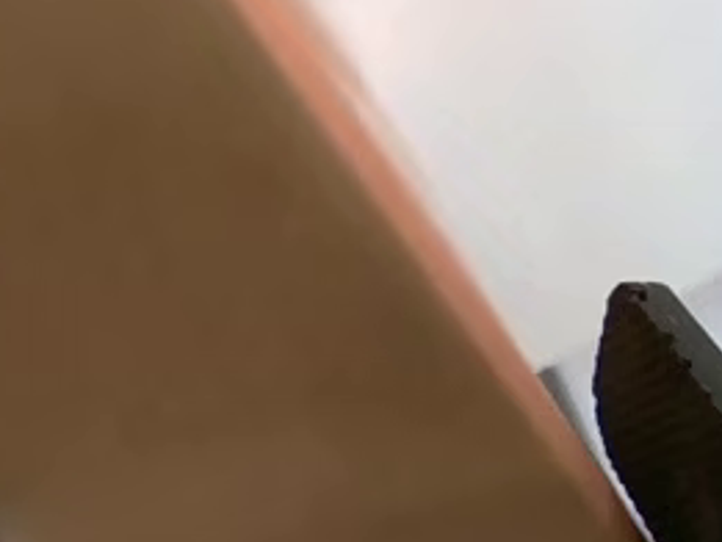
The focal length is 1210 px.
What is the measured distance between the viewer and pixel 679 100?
0.45m

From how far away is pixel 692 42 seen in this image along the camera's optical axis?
1.431 ft

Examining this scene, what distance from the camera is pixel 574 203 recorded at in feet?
1.49

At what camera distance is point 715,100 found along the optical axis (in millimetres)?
451

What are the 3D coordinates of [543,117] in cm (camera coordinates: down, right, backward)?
(-5.3, 6.0, -43.2)

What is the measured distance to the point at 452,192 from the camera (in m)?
0.43

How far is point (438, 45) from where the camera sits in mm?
406

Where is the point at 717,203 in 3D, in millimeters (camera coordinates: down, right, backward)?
(-25, 126, -473)

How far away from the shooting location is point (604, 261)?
0.47 meters

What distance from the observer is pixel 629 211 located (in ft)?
1.52

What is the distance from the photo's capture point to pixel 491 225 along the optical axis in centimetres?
44.5
